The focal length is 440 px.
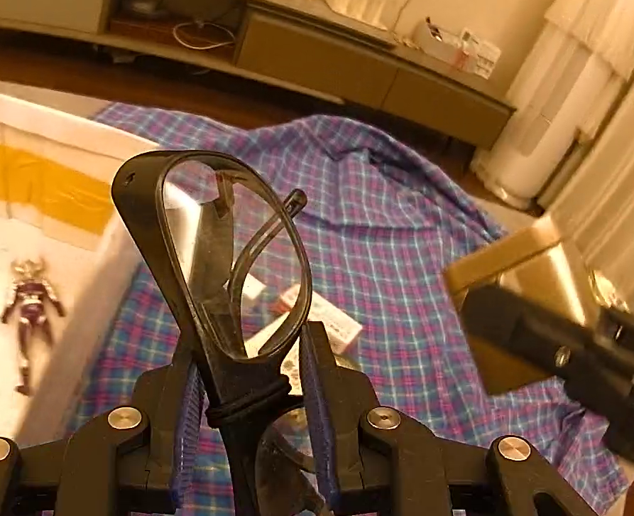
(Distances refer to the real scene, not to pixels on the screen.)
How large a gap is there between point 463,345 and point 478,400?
73mm

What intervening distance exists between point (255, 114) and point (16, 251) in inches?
53.66

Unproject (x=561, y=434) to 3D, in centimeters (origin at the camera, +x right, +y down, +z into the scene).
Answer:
(26.9, 19.2, 39.4)

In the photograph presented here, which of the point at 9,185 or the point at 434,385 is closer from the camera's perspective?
the point at 9,185

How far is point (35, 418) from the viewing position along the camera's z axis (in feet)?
0.461

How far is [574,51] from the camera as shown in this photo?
1452mm

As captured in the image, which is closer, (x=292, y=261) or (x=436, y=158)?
(x=292, y=261)

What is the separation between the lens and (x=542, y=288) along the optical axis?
5.09 inches

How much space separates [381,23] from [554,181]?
1123 millimetres

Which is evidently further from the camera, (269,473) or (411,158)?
(411,158)

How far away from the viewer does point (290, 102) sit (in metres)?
1.707

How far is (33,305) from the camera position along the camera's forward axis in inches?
10.24

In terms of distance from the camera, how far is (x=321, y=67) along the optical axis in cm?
142.6

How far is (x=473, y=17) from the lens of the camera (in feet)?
5.547

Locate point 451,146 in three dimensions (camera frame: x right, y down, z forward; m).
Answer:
(0.626, -0.489, 1.891)

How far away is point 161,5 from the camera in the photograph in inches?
55.28

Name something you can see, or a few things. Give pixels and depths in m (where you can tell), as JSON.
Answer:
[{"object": "plaid cloth", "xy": [398, 262], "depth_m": 0.477}, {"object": "gold tin", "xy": [512, 283], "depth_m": 0.135}, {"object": "white container", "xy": [107, 291]}]

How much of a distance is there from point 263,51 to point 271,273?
4.659ft
